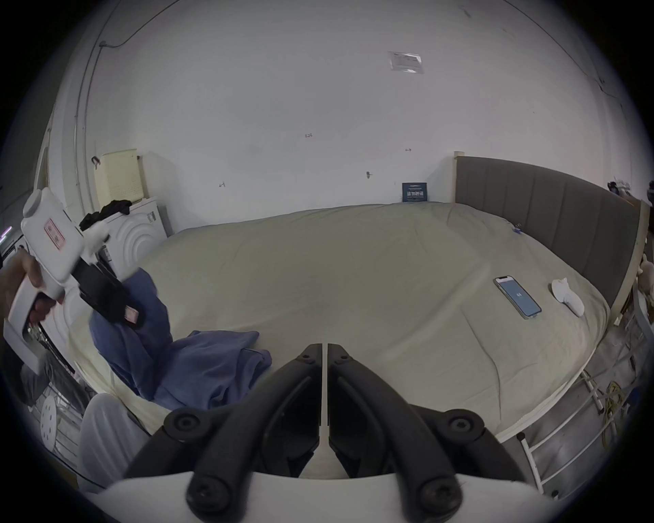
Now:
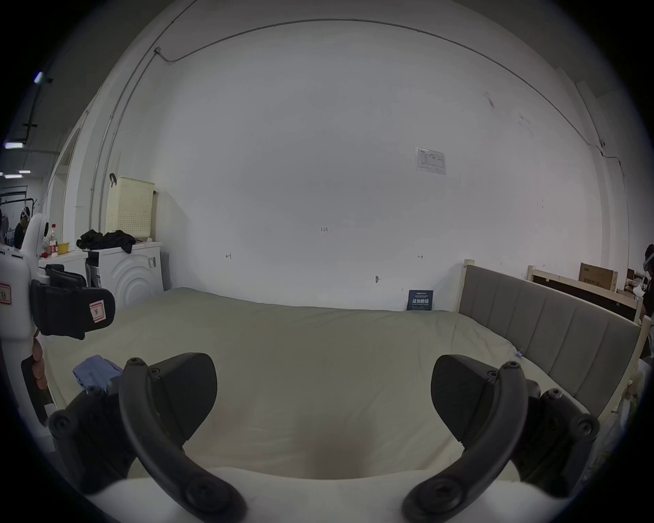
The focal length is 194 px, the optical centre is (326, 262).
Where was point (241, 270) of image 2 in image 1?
[236, 194]
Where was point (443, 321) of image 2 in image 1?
[438, 206]
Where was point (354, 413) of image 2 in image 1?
[354, 270]
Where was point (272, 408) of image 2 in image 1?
[275, 278]
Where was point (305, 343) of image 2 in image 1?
[304, 231]
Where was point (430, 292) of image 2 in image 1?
[424, 184]
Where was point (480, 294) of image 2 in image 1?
[472, 181]
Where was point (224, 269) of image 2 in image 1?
[220, 198]
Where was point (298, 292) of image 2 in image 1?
[293, 200]
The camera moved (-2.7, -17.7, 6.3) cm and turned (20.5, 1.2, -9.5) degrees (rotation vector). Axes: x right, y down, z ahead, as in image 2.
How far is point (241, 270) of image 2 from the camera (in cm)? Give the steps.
Same point in image 1: (236, 194)
Lens distortion: too large to triangulate
Depth ≈ 120.0 cm
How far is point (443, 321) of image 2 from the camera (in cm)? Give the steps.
Same point in image 1: (438, 206)
Lens distortion: too large to triangulate
Depth ≈ 91.2 cm
